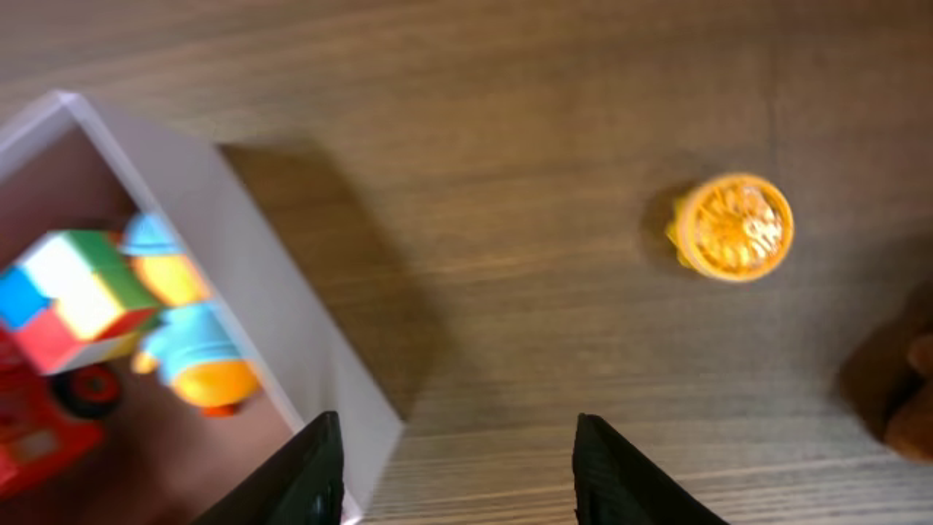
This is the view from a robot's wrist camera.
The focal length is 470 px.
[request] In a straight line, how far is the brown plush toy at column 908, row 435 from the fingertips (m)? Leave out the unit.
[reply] 0.262
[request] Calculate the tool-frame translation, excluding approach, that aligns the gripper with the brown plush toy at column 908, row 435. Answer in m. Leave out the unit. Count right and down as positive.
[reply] 0.218, 0.102
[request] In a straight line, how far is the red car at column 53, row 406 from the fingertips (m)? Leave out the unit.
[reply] 0.249
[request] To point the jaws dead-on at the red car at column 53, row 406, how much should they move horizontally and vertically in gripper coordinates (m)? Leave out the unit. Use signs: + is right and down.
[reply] -0.204, 0.091
